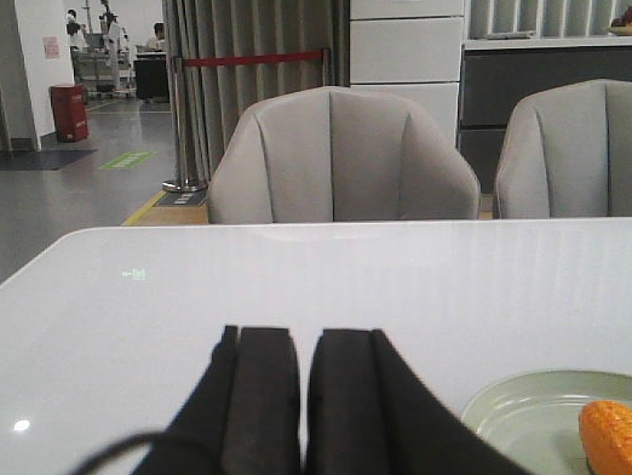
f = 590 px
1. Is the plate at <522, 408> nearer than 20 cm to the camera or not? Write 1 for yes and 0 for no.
0
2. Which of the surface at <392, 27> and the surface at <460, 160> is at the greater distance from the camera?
surface at <392, 27>
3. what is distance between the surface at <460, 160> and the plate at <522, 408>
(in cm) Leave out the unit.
70.3
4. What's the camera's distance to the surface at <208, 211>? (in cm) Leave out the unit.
101.4
